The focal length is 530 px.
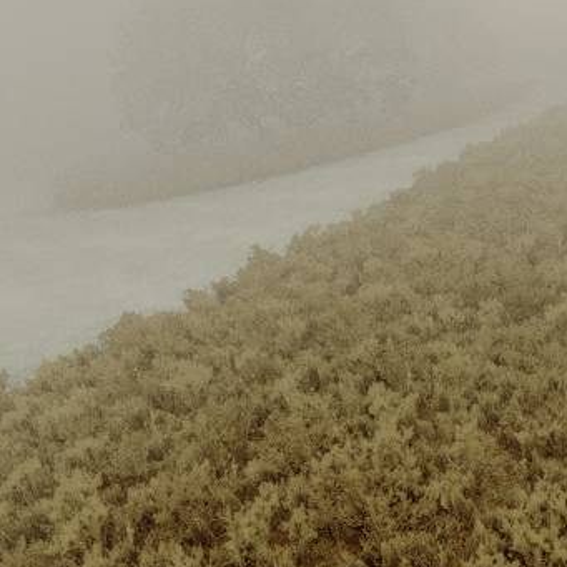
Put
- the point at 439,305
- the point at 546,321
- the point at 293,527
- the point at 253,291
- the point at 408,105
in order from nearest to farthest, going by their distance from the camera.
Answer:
1. the point at 293,527
2. the point at 546,321
3. the point at 439,305
4. the point at 253,291
5. the point at 408,105

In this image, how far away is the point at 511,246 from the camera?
10.1 m

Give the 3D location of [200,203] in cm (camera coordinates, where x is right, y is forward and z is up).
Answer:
(-370, 2561, 355)

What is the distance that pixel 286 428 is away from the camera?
6.02 metres

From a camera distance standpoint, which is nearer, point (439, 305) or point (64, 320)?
point (439, 305)

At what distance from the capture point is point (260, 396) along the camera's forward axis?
23.3ft

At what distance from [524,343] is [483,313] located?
1.70 metres

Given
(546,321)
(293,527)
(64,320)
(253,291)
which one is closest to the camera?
(293,527)

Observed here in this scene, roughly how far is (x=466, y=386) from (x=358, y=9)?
113 ft

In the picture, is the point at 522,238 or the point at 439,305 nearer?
the point at 439,305

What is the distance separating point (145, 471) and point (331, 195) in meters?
17.3

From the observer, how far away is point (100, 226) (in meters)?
25.0

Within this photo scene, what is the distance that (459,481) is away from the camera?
4.82 meters

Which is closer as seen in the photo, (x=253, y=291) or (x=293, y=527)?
(x=293, y=527)

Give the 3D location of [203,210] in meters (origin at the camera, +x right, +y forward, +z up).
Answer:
(-3.34, 24.09, 3.06)

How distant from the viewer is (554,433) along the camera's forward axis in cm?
515

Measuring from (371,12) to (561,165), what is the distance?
84.7 ft

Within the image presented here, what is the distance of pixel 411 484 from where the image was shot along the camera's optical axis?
504 cm

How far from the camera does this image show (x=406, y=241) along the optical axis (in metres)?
11.6
